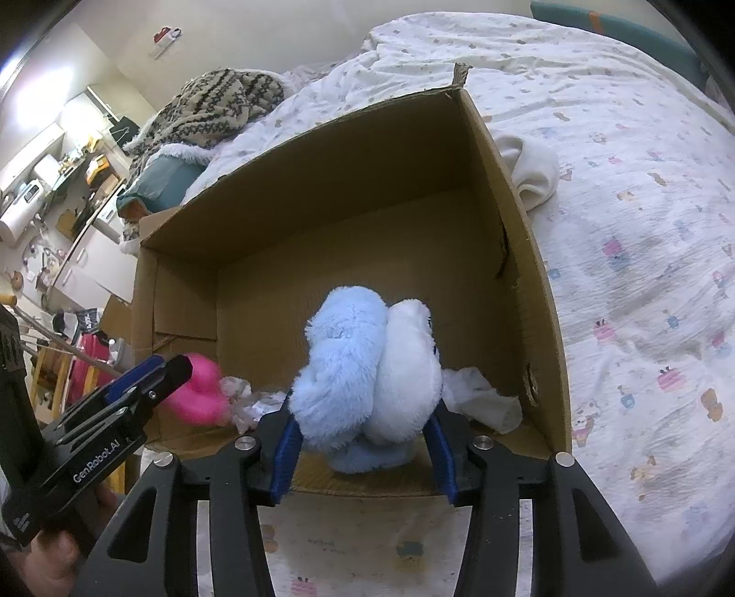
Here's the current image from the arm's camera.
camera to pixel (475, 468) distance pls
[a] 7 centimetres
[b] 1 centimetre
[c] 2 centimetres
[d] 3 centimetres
a
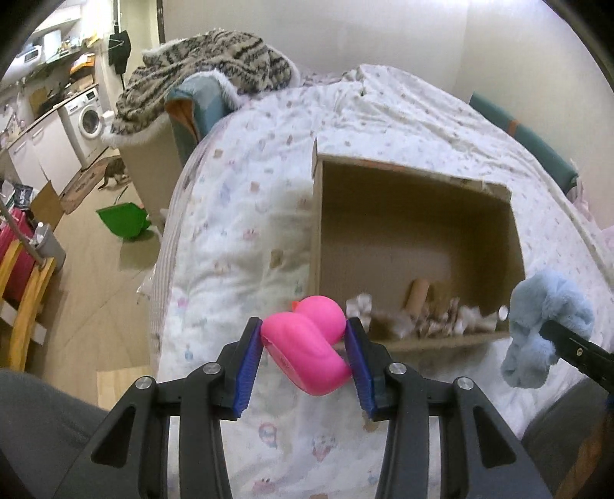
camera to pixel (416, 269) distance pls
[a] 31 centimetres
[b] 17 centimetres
a
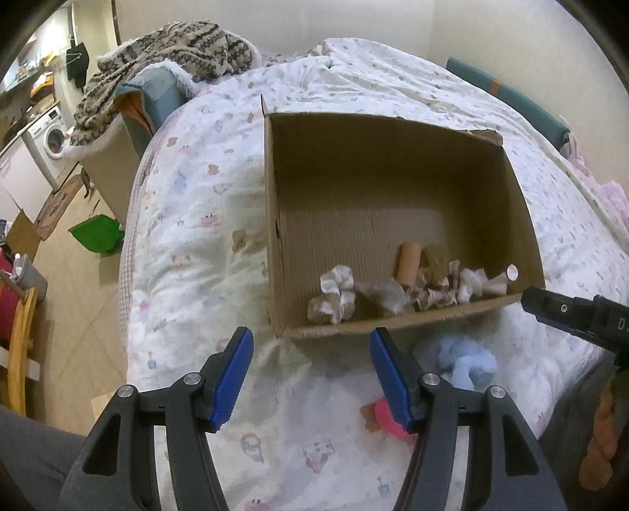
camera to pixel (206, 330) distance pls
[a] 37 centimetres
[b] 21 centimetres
b
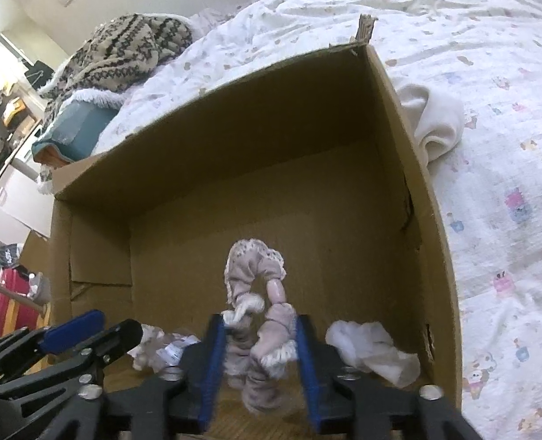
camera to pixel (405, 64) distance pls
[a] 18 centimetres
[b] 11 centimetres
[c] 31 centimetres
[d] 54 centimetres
c
